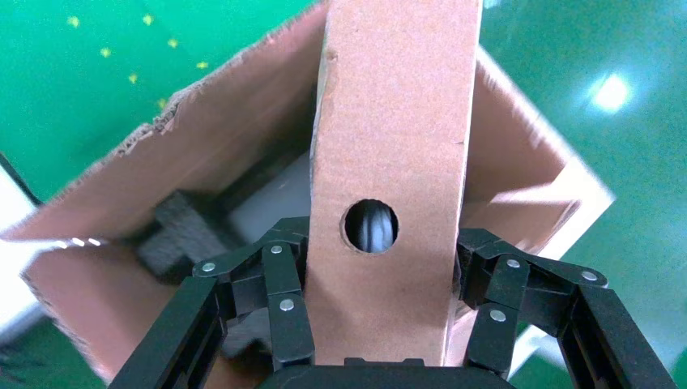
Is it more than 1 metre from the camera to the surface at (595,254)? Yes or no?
no
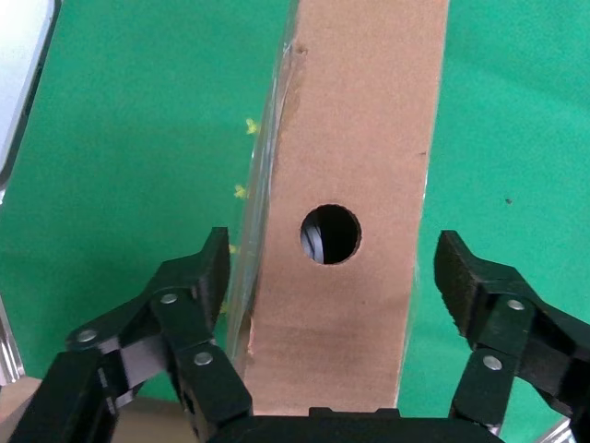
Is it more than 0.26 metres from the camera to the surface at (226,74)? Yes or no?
yes
